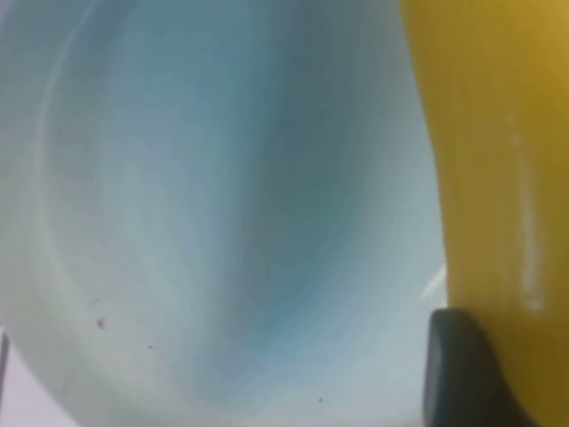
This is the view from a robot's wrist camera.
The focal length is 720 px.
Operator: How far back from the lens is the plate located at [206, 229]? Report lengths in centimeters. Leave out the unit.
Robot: 21.7
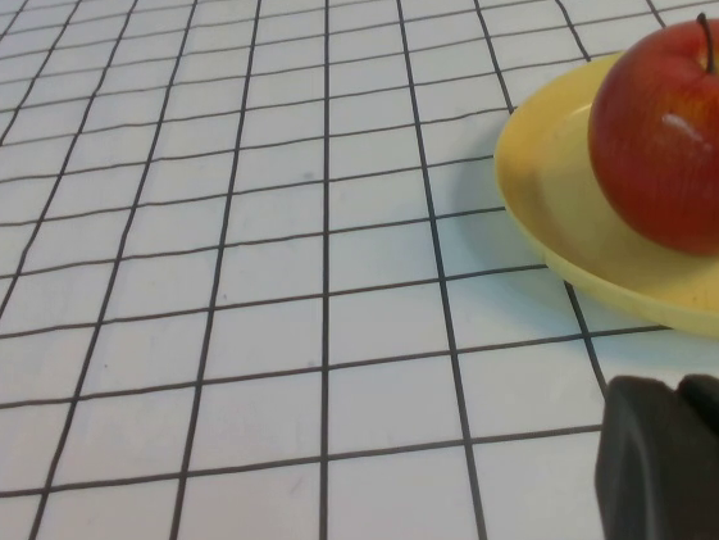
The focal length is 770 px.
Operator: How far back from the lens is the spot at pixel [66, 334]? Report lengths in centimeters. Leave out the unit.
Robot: 33.5
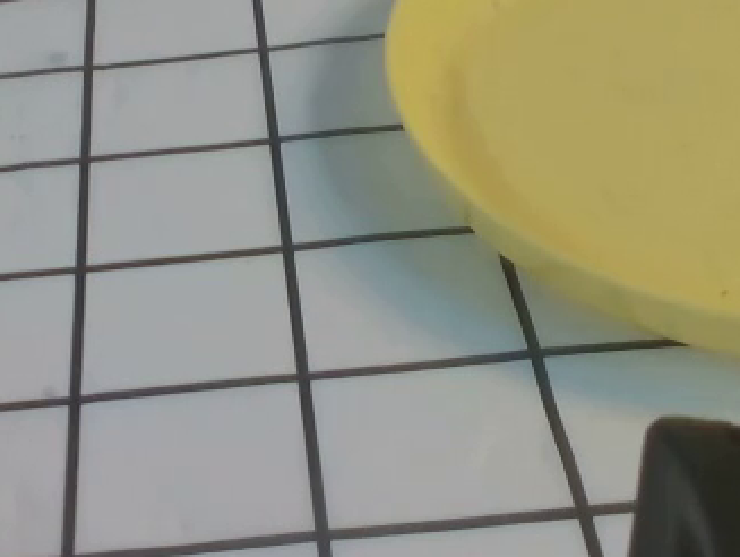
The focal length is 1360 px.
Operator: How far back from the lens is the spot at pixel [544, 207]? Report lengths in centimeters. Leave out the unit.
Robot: 32.1
